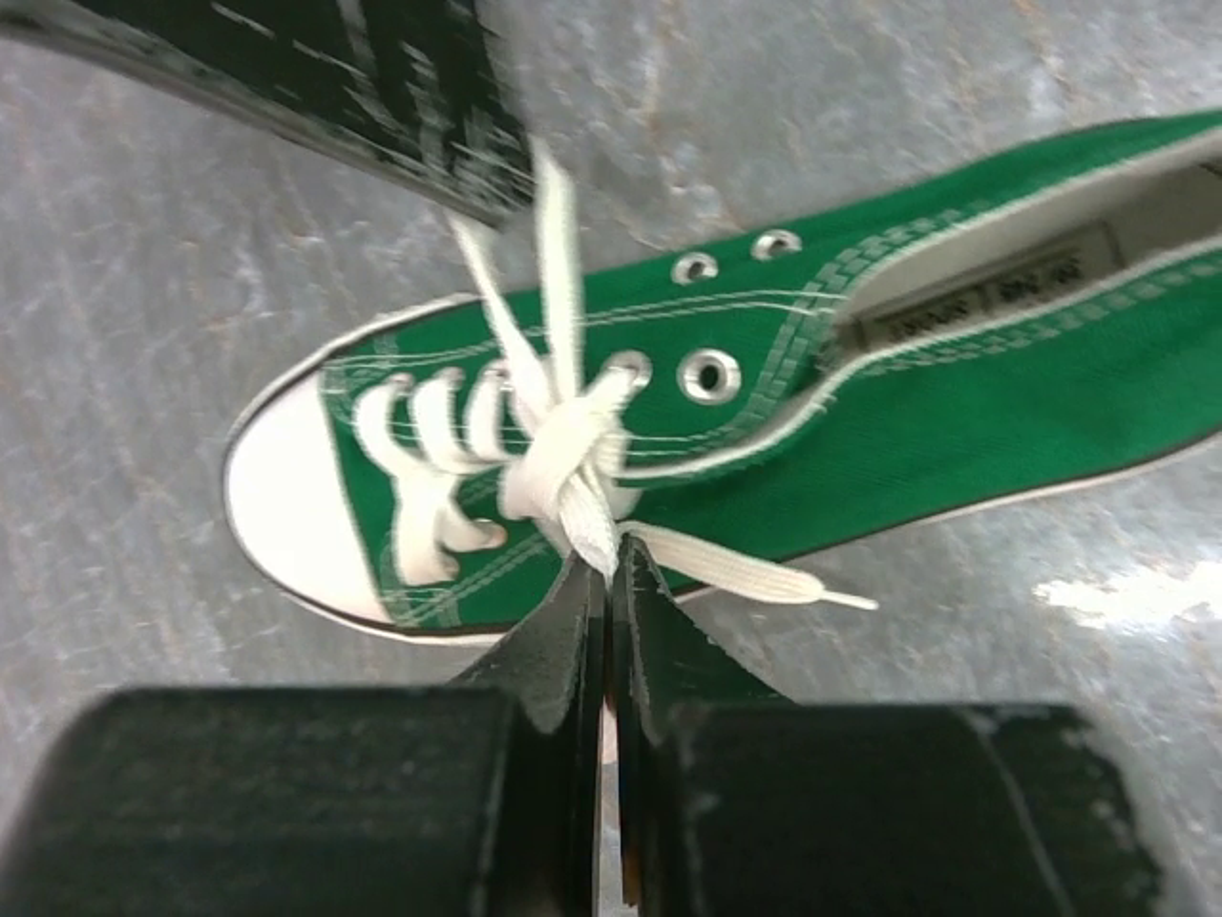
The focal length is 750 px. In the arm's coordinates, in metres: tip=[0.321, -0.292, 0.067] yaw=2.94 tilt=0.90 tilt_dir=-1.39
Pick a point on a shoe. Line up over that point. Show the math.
Shoe: pixel (995, 329)
Going straight down, the gripper lands at: (702, 518)
Offset right in the picture: about 0.068 m
Offset up in the picture: about 0.041 m
Picture right, in the arm's axes = (cos(yaw), sin(yaw)) = (cos(2.94), sin(2.94)) = (-0.980, 0.200)
Picture up, in the arm's axes = (-sin(yaw), cos(yaw)) = (-0.200, -0.980)
Move = offset right * picture right + offset up * picture up = 0.068 * (-0.980, 0.200) + 0.041 * (-0.200, -0.980) = (-0.075, -0.027) m
New position = tip + move = (0.321, -0.292) + (-0.075, -0.027) = (0.246, -0.319) m
Length of the move = sqrt((-0.075)^2 + (-0.027)^2) = 0.080 m
Lined up already (within 0.02 m)? 0.080 >= 0.02, so no
